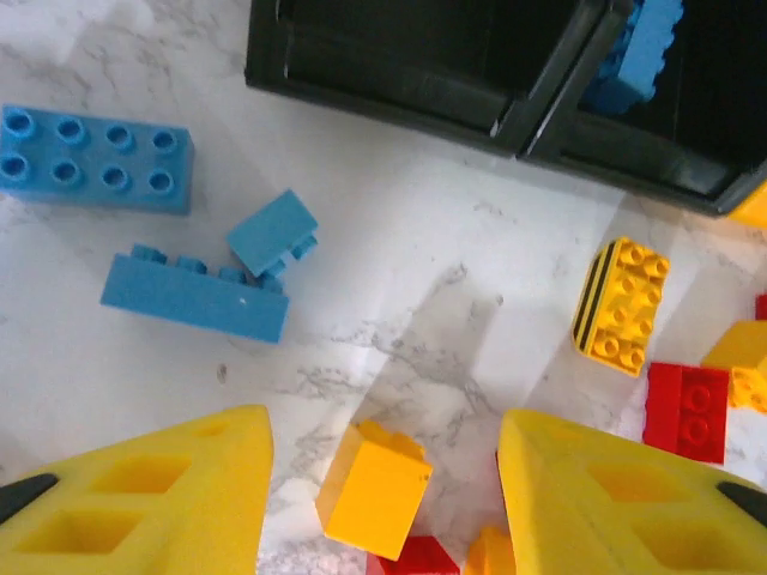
Which direction should the yellow-orange lego located at (374, 488) be nudged, right or left, to bring it sideways toward the light blue lego located at (180, 292) in the picture? Return JSON.
=> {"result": "left"}
A sideways reach starts at the yellow-orange lego located at (374, 488) and ends at the light blue lego located at (180, 292). Which image direction is that, left or right? Return JSON.
=> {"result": "left"}
Is the blue brick located at (60, 158)'s pixel x-coordinate greater than half the image width? Return JSON.
=> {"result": "no"}
Turn the image a quarter turn counterclockwise. Which of the blue brick located at (60, 158) or the yellow-orange lego located at (374, 488) would then be further left? Return JSON.
=> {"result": "the blue brick"}
